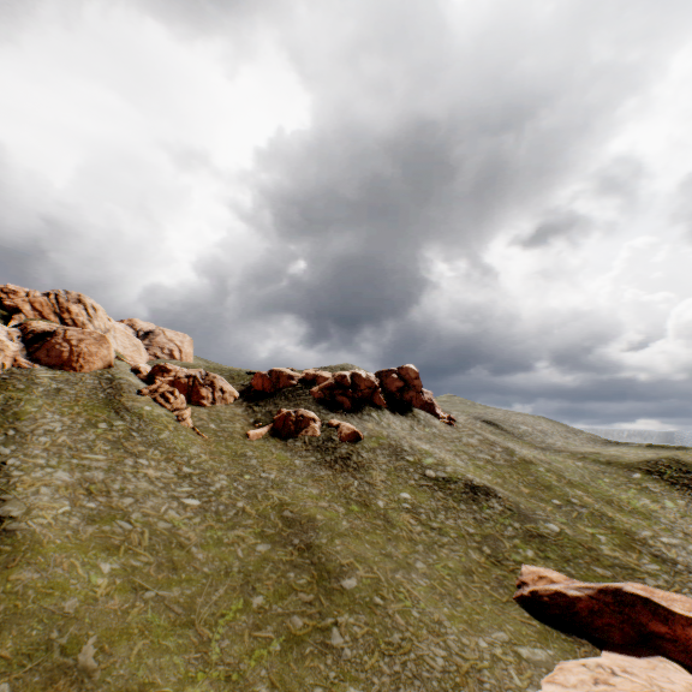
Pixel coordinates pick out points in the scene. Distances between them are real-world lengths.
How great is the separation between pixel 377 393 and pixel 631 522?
3310 centimetres

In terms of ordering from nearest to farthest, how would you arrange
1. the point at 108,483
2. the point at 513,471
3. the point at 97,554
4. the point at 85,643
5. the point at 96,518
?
the point at 85,643 → the point at 97,554 → the point at 96,518 → the point at 108,483 → the point at 513,471

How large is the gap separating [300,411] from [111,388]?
76.0 feet

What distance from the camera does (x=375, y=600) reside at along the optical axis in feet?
83.5

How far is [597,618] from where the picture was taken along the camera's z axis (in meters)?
27.3

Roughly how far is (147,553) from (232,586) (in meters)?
6.27

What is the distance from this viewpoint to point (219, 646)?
69.1ft

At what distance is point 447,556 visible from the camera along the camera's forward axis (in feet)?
106

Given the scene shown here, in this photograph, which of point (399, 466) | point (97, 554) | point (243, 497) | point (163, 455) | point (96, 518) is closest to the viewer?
point (97, 554)

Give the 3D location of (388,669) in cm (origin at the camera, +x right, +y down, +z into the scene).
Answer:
(232, 1767, 2106)

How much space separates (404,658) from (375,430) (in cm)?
3052

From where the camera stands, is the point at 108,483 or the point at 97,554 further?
the point at 108,483

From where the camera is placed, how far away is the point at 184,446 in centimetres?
4084

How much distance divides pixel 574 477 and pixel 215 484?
46.7m

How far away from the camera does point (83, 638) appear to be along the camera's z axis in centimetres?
1931

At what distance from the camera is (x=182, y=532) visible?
1139 inches

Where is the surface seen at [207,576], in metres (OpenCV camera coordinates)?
(-9.23, 15.36, 25.61)

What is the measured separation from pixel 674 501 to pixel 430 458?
30.6 meters

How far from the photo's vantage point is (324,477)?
4108 cm

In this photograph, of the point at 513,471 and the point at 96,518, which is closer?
the point at 96,518

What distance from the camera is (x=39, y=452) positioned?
31.7m

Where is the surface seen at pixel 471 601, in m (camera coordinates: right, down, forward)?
(8.97, 18.32, 27.67)
